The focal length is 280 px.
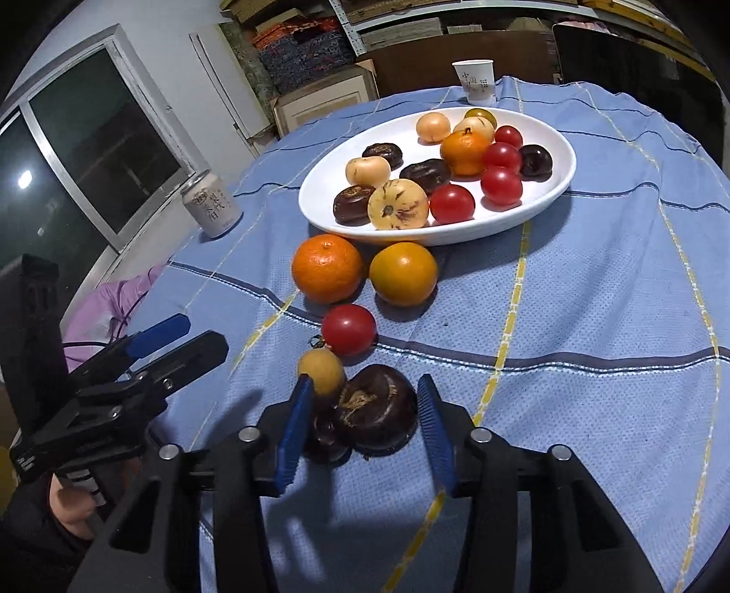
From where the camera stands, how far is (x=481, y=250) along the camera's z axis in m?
0.172

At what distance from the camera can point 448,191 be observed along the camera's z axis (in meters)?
0.167

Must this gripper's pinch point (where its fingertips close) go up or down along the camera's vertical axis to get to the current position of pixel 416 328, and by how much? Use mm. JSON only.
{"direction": "up", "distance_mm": 27}

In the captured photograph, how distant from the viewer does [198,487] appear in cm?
6.0

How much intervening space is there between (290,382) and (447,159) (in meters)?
0.213

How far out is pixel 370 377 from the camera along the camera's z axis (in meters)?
0.124

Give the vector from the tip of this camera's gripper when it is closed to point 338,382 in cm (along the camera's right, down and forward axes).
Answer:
(-1.5, -0.2, 0.4)

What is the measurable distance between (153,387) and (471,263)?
0.618ft

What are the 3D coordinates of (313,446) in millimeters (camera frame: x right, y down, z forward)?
(-24, 61, 115)

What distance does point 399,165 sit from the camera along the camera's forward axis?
26.9cm

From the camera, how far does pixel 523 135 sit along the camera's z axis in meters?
0.212

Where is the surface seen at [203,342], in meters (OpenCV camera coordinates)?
(-0.081, 0.016, 0.122)

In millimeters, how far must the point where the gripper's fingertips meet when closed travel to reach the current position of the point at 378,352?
33

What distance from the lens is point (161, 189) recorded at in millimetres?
1006

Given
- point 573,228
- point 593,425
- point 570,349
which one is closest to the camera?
point 593,425

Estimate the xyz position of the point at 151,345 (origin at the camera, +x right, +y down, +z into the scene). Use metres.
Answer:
(-0.168, 0.026, 0.171)

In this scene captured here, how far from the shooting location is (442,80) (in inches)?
35.68

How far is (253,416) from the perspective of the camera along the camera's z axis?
16.0 cm

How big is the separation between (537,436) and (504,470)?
58 mm

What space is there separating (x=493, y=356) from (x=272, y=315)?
0.156 meters

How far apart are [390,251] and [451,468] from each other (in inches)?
4.61

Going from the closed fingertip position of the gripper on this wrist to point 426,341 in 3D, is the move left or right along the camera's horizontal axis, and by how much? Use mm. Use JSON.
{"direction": "right", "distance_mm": 32}

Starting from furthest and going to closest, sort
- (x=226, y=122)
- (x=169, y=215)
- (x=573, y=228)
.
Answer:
1. (x=226, y=122)
2. (x=169, y=215)
3. (x=573, y=228)

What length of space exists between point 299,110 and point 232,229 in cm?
131.4

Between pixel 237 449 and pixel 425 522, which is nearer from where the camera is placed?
pixel 237 449

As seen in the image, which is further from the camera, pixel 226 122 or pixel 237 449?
pixel 226 122

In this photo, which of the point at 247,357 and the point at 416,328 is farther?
the point at 247,357
